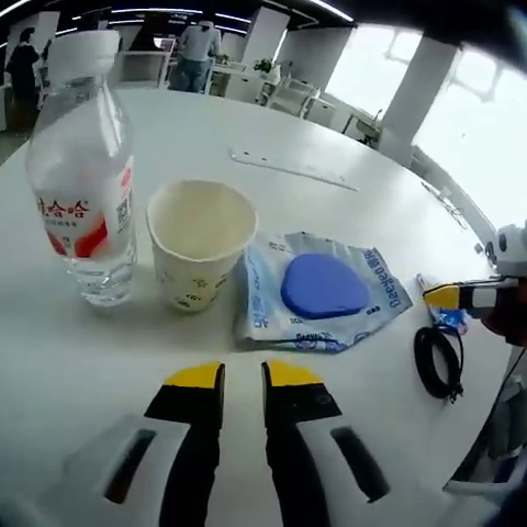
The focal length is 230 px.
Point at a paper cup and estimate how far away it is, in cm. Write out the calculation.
Position in the image: (201, 222)
Edge pixels: (160, 285), (222, 185)
Size in the image = sqrt((222 - 160)**2 + (285 - 185)**2) = 118 px
Real size ~ 7.9 cm
Distance from the camera = focal length * real size / size in the image = 230 * 7.9 / 118 = 15.4 cm
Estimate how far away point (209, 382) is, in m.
0.090
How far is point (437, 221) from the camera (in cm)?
61.6
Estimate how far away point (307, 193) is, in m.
0.360
